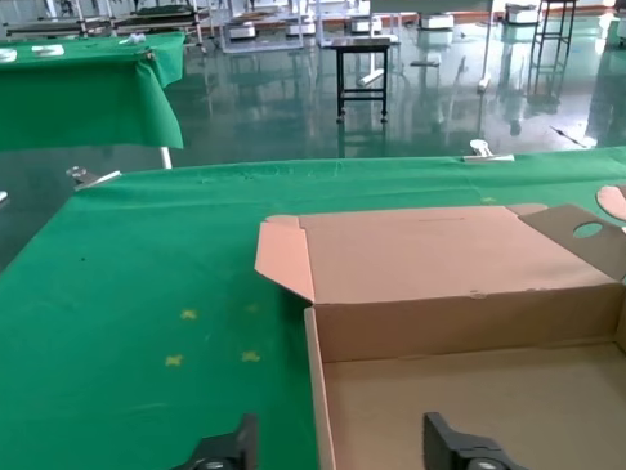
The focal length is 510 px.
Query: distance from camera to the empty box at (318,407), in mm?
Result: ~293mm.
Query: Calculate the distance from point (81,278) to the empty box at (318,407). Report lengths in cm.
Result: ~35.1cm.
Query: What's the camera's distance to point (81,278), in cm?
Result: ~53.5cm.
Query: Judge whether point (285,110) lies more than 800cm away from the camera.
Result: No.
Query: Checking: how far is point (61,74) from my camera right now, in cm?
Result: ~148.1cm.
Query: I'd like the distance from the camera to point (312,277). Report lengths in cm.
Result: ~42.7cm.
